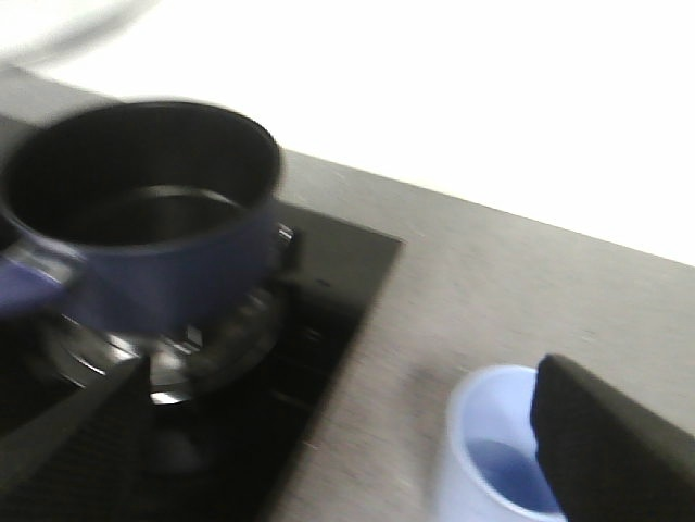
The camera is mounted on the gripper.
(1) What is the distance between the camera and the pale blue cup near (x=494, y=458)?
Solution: 324 millimeters, roughly.
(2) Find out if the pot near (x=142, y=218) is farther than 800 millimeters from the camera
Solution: No
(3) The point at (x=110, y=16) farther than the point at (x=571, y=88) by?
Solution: About 88 millimeters further away.
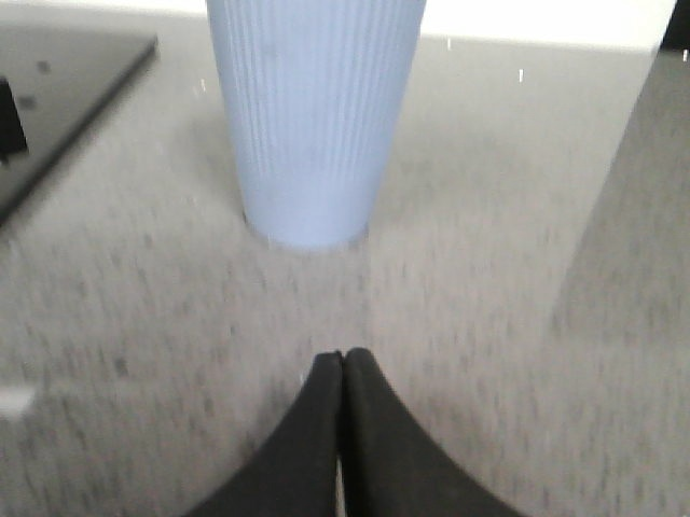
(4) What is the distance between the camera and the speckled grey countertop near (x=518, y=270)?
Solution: 224 millimeters, roughly.
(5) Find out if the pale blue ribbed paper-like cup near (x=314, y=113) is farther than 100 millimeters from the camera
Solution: Yes
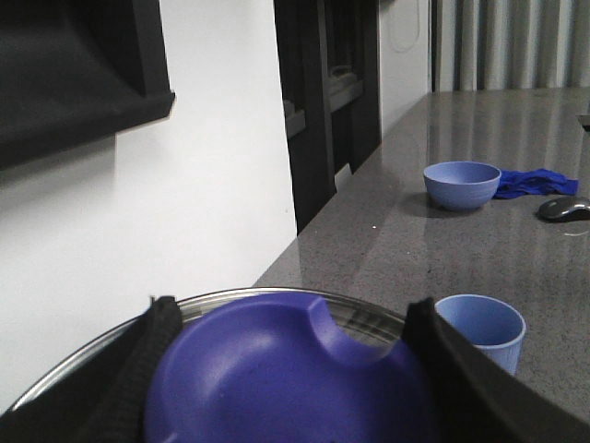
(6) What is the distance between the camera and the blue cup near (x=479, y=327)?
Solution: 448 millimeters, roughly.
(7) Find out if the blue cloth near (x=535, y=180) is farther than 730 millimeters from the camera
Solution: Yes
